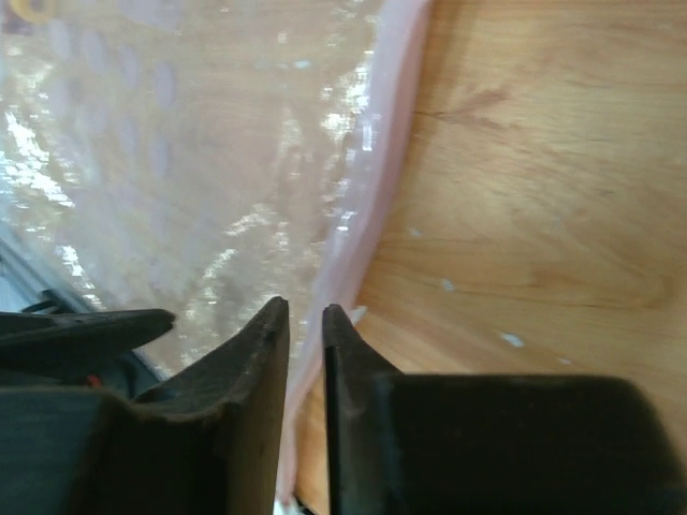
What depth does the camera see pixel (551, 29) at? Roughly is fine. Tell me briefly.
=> Roughly 0.12 m.
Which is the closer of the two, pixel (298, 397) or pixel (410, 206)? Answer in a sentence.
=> Pixel (410, 206) is nearer the lens.
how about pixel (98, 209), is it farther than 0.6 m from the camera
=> No.
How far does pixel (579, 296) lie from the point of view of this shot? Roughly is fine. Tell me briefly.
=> Close to 0.13 m.
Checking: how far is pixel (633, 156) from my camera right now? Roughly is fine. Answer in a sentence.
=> It's 0.11 m away.
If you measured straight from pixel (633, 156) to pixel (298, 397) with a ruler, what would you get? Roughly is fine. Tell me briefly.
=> About 0.17 m apart.
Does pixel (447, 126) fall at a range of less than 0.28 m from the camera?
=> Yes.
